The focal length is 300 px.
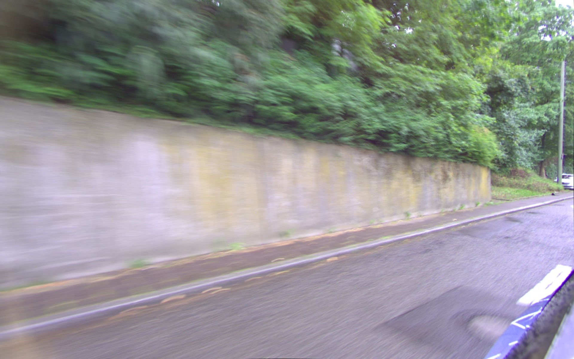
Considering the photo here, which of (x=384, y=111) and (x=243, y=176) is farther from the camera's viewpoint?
(x=384, y=111)

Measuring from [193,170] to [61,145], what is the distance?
1878 millimetres

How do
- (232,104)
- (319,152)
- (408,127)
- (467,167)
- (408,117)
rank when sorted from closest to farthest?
(232,104) < (319,152) < (408,127) < (408,117) < (467,167)

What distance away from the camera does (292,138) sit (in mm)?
6592

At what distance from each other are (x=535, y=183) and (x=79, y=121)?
88.5 feet

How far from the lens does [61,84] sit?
4.06 m

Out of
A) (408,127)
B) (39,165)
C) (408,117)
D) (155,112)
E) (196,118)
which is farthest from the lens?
(408,117)

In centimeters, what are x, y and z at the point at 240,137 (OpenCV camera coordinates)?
(-83, -72, 577)

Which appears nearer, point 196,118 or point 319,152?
point 196,118

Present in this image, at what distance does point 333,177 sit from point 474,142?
747cm

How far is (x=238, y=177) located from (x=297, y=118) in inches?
76.0

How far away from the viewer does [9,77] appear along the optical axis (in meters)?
3.60

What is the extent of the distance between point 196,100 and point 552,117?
3536 cm

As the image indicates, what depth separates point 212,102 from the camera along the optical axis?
547cm

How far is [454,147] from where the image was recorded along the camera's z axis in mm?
11319

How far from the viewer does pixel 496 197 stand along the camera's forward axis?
52.3ft

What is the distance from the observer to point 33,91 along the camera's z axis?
3.84 meters

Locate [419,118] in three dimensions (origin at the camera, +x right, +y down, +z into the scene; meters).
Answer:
(4.27, -1.73, 9.29)

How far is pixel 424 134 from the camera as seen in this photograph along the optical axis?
8.86 metres

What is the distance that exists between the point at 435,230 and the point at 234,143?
19.4 feet

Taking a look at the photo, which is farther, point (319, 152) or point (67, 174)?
point (319, 152)

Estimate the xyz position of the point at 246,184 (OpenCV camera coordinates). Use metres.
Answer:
(-0.72, 0.15, 5.85)

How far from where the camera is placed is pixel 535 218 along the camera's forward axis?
10.0m
